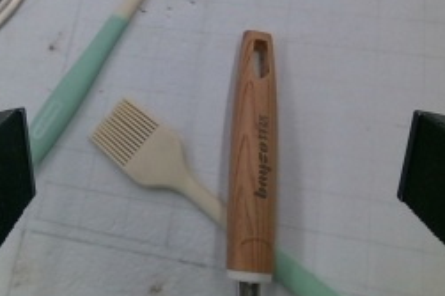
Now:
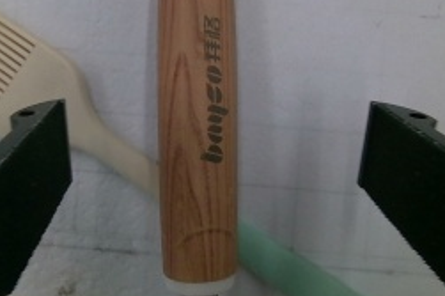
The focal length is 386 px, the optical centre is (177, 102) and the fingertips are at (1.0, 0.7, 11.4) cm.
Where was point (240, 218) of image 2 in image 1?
[276, 246]
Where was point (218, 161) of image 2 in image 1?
[264, 197]
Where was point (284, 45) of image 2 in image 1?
[308, 137]
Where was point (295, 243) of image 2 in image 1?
[314, 270]
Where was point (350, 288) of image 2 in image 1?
out of view
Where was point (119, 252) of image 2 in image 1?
[194, 264]
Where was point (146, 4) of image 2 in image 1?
[224, 107]
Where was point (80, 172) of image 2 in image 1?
[175, 207]
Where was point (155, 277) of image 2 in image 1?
[217, 285]
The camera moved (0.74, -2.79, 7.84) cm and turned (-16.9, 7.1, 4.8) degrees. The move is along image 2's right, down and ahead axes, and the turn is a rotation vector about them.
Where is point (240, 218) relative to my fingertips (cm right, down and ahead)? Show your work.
Match in image 1: (276, 246)
Lens distortion: small
With the camera's turn undone = (276, 246) rotated by (16.9, -7.1, -4.8) degrees = (228, 118)
Disparity in y = 118 - 218 = -100 px
Pixels from centre = 118 - 102 = 16 px
Depth = (focal length × move down - pixels from centre × move ahead) / disparity = (386 × (-2.79) - 16 × 7.84) / (-100) = (-1076.94 - 125.44) / (-100) = -1202.38 / (-100) = 12.0 cm
Right of the camera = (x - centre x) × depth / focal length = (240 - 177) × 12.0 / 386 = 2.0 cm
Down from the camera = (y - centre y) × depth / focal length = (218 - 102) × 12.0 / 386 = 3.6 cm
From the fingertips = (right, down, depth) - fingertips = (2.0, 3.6, 12.0) - (1.0, 0.7, 11.4) = (1.0, 2.9, 0.6) cm
Would the fingertips close on that exact spot? no
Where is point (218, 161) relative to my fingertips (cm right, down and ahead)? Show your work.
Match in image 1: (264, 197)
Lens distortion: small
With the camera's turn undone = (264, 197) rotated by (16.9, -7.1, -4.8) degrees = (216, 75)
Disparity in y = 75 - 161 = -86 px
Pixels from centre = 75 - 102 = -27 px
Depth = (focal length × move down - pixels from centre × move ahead) / disparity = (386 × (-2.79) - (-27) × 7.84) / (-86) = (-1076.94 - (-211.68)) / (-86) = -865.26 / (-86) = 10.1 cm
Right of the camera = (x - centre x) × depth / focal length = (218 - 177) × 10.1 / 386 = 1.1 cm
Down from the camera = (y - centre y) × depth / focal length = (161 - 102) × 10.1 / 386 = 1.5 cm
From the fingertips = (right, down, depth) - fingertips = (1.1, 1.5, 10.1) - (1.0, 0.7, 11.4) = (0.1, 0.8, -1.3) cm
Would the fingertips close on that exact spot? yes
